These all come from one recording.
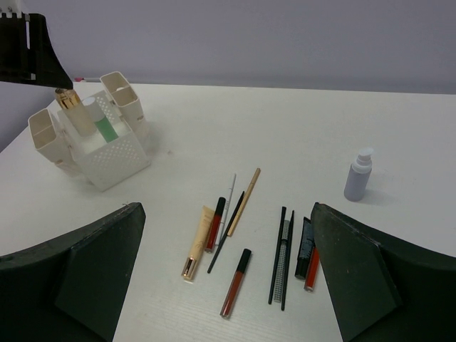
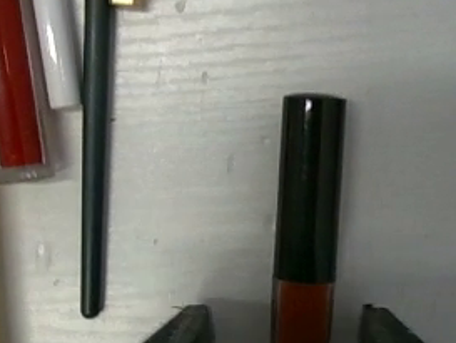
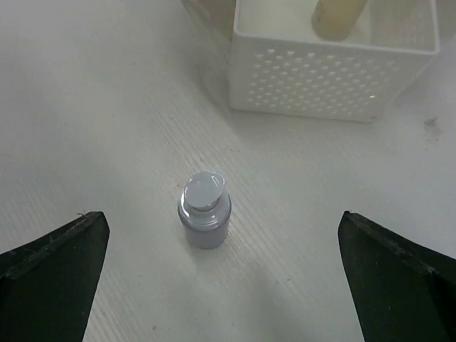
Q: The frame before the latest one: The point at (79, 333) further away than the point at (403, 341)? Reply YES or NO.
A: YES.
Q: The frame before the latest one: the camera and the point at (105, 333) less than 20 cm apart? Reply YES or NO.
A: YES.
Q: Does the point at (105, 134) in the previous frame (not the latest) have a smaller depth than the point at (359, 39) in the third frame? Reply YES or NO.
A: YES.
